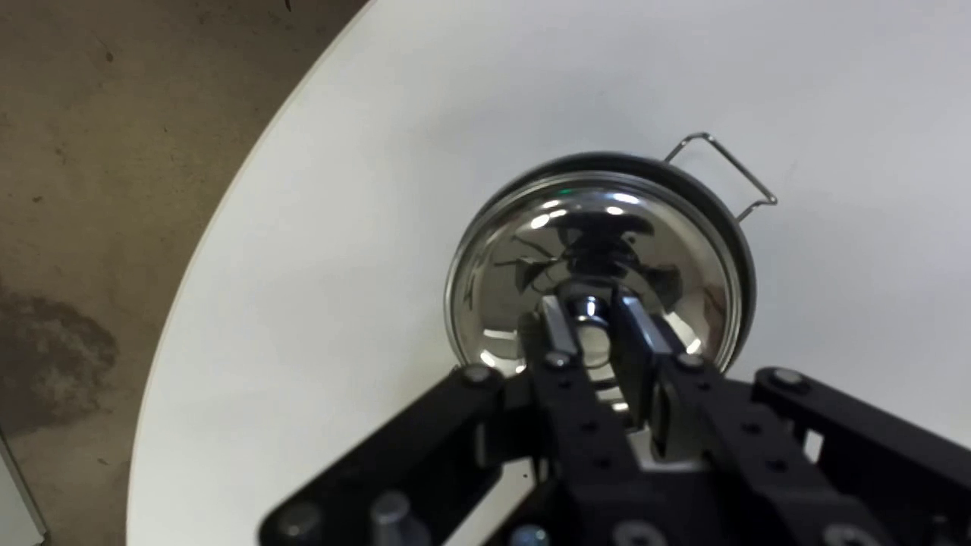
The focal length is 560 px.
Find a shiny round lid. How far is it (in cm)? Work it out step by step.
Pixel: (595, 226)
Edge pixels: (449, 275), (737, 267)
Span in the image = √((737 - 449)² + (275 - 267)²) = 288 px
Actual span ≈ 9.2 cm
Depth = focal length · actual span / span in the image = 560 · 9.2 / 288 = 17.9 cm
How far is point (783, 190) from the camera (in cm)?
20.6
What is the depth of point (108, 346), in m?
1.16
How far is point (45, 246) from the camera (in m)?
1.11
